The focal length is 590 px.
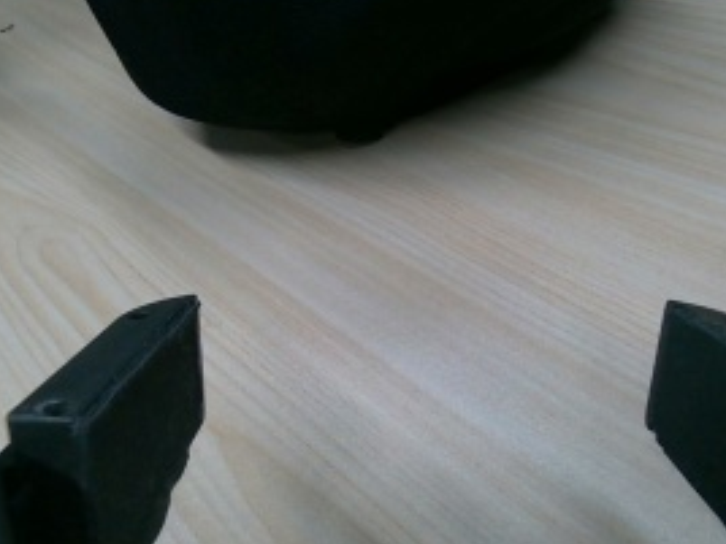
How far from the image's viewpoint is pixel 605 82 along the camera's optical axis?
0.203 m

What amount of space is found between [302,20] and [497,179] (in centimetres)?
7.3

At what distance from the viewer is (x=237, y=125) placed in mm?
205

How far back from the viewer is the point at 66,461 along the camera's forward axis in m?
0.061

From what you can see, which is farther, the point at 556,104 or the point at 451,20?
the point at 556,104

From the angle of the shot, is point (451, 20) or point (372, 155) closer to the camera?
point (451, 20)

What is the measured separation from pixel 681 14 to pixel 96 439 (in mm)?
246

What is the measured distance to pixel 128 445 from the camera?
70 mm

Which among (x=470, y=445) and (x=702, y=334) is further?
(x=470, y=445)

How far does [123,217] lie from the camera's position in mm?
201

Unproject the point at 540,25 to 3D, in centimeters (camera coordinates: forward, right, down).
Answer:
(19.9, 6.0, -8.3)

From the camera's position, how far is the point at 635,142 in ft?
0.592

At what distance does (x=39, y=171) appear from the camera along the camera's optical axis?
0.752 ft

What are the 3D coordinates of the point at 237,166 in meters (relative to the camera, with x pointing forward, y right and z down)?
(0.208, -0.044, -0.037)

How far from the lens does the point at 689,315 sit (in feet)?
0.275

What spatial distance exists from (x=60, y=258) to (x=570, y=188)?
0.531ft

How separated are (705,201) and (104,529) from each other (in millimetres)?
162

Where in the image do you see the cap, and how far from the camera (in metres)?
(337, 28), 0.168 metres
